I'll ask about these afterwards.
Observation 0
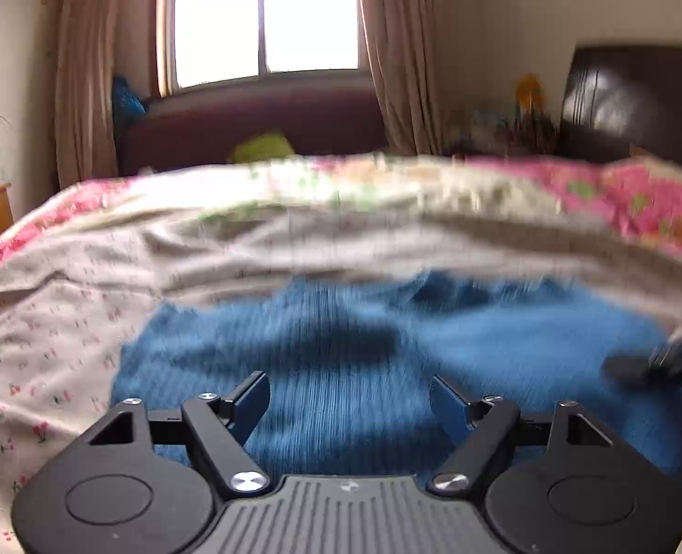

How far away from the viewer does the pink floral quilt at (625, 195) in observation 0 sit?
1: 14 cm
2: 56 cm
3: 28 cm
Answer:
2: 56 cm
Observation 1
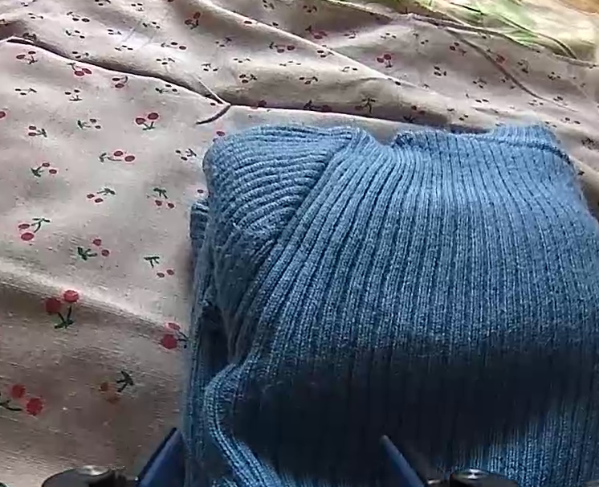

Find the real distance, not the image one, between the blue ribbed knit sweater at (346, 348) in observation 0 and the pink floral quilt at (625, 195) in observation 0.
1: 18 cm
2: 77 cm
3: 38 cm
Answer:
2: 77 cm
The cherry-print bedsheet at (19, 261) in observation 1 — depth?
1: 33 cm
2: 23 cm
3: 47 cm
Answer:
2: 23 cm
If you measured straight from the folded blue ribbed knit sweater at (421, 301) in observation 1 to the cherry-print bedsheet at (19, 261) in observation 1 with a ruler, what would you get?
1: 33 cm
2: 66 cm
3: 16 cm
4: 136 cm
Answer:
3: 16 cm
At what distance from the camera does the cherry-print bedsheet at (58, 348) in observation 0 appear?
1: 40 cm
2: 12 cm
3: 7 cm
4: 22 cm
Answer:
4: 22 cm
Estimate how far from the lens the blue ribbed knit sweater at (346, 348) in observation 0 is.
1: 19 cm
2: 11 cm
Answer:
1: 19 cm
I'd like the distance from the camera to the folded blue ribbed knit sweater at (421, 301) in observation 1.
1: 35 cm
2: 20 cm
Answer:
2: 20 cm
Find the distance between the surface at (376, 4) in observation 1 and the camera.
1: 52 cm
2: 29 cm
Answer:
1: 52 cm
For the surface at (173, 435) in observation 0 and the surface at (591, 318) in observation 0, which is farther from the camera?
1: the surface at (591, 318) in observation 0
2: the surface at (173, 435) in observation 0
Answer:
1: the surface at (591, 318) in observation 0
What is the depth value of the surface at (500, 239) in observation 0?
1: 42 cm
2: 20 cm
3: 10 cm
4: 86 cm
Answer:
1: 42 cm
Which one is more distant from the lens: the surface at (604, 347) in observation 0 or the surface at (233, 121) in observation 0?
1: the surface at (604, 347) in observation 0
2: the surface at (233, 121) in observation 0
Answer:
2: the surface at (233, 121) in observation 0
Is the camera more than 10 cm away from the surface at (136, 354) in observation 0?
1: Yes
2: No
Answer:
1: Yes
